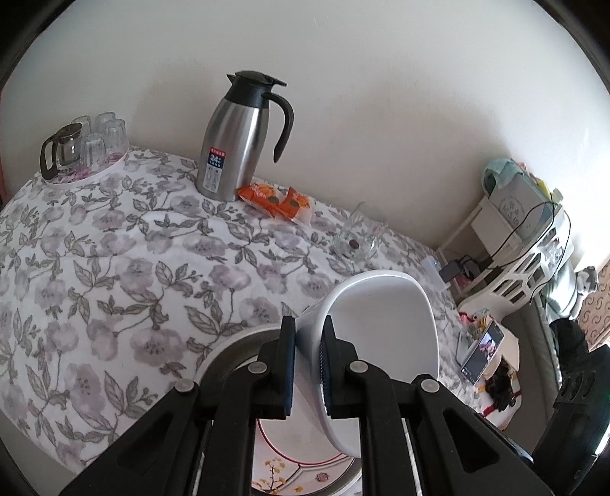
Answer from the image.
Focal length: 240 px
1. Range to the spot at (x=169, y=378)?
Approximately 23.3 cm
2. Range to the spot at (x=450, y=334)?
Approximately 50.4 cm
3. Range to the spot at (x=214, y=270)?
Approximately 35.9 cm
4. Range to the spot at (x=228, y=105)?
Approximately 34.0 cm
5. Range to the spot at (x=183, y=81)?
Approximately 38.5 cm
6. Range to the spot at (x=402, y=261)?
Approximately 60.7 cm
